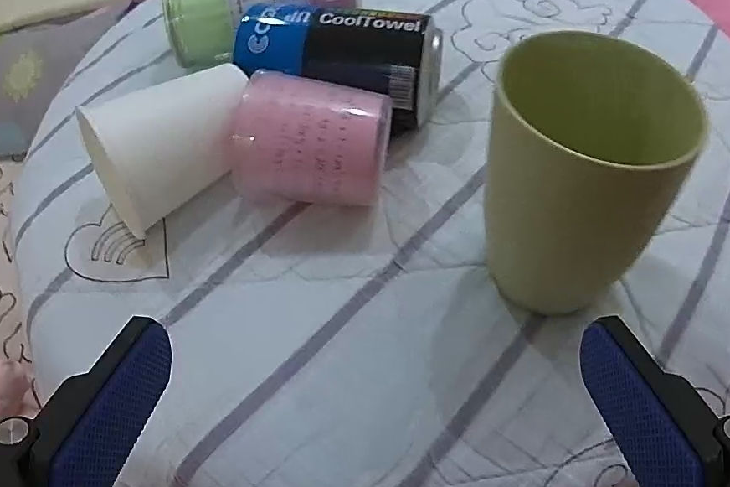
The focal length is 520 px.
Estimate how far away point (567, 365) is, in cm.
19.3
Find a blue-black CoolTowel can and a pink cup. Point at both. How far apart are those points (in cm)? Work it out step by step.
Blue-black CoolTowel can: pixel (385, 53), depth ≈ 25.9 cm
Pink cup: pixel (306, 140), depth ≈ 22.6 cm
Gap in the image plane ≈ 5.9 cm
Depth gap = 25.9 − 22.6 = 3.3 cm
Straight-line distance = √(gap in the image plane² + depth gap²) = √(5.9² + 3.3²) = 6.8 cm
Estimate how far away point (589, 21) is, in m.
0.358
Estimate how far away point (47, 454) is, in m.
0.059
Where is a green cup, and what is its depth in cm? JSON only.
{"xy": [599, 132], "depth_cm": 19.9}
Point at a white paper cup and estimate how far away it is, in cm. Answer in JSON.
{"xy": [157, 143], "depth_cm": 22.3}
